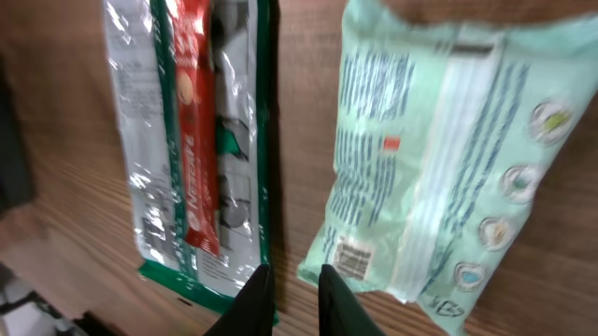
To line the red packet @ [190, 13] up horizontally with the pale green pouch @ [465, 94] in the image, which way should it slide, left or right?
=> right
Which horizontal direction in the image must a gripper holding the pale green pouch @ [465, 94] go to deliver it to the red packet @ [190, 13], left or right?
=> left
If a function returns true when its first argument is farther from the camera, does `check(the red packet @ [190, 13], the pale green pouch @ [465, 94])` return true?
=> yes
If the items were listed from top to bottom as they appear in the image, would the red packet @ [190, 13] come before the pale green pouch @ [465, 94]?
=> yes
